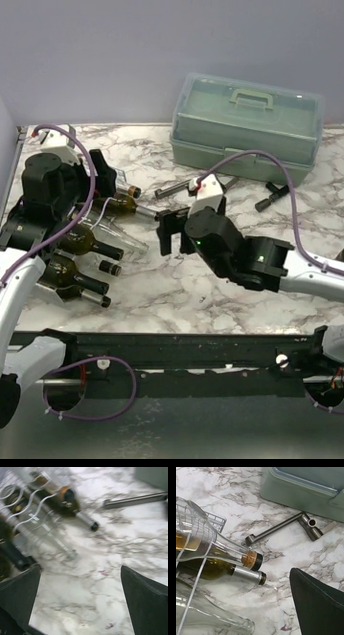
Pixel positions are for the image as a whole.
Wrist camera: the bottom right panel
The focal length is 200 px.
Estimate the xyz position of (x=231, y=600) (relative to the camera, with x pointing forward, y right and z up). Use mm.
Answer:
(425, -62, -105)

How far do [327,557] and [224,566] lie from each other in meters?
0.304

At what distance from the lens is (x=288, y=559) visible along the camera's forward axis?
20.02 inches

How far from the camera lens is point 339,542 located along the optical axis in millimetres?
588

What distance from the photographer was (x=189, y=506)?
25.7 cm

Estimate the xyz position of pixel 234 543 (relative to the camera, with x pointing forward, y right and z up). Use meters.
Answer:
(0.294, -0.038, 0.011)

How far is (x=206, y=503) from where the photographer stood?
480mm

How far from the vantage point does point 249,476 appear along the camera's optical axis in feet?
1.821

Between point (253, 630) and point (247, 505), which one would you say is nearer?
point (253, 630)

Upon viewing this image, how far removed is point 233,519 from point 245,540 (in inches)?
2.54

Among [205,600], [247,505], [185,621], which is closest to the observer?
[185,621]

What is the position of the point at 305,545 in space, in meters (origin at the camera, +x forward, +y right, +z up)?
(0.541, 0.118, 0.014)

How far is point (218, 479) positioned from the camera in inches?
20.30

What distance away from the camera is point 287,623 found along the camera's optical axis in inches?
17.81

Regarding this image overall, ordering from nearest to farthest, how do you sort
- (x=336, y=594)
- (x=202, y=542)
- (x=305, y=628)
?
1. (x=336, y=594)
2. (x=305, y=628)
3. (x=202, y=542)

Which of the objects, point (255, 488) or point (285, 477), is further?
point (255, 488)

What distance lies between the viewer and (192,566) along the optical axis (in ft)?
1.148

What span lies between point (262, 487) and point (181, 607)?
34.6 centimetres

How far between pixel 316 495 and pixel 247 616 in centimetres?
32.3

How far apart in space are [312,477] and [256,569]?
0.274 m

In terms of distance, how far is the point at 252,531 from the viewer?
0.498 metres

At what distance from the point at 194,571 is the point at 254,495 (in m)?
0.277

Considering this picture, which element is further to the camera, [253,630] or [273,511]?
[273,511]
